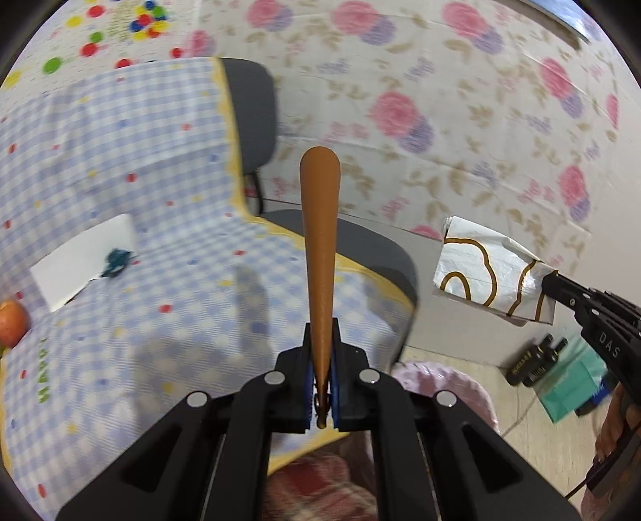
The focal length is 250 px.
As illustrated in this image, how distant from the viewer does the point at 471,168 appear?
447 millimetres

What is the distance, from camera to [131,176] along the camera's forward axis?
0.29 m

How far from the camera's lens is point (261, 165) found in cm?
47.4

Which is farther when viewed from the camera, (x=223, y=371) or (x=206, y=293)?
(x=206, y=293)

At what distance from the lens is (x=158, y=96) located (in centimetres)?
27.4

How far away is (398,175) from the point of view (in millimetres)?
524

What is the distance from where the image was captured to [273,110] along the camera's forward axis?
439mm

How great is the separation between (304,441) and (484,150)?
0.61 m

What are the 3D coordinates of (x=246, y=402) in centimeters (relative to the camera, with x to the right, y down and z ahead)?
(-2.2, 4.0, 6.6)

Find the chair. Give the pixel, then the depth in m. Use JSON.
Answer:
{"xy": [360, 249], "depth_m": 0.369}

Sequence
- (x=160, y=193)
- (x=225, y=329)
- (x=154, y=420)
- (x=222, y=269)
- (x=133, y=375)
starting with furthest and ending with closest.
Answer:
1. (x=160, y=193)
2. (x=222, y=269)
3. (x=225, y=329)
4. (x=133, y=375)
5. (x=154, y=420)

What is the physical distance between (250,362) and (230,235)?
0.884 feet

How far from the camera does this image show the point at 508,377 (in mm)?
652

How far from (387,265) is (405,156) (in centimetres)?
31.0

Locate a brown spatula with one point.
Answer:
(319,256)

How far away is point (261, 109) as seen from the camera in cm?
41.9

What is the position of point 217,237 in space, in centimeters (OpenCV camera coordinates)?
(-17.7, -5.7, 39.9)

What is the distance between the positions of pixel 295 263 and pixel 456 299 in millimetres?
214

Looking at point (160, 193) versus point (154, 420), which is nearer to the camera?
point (154, 420)
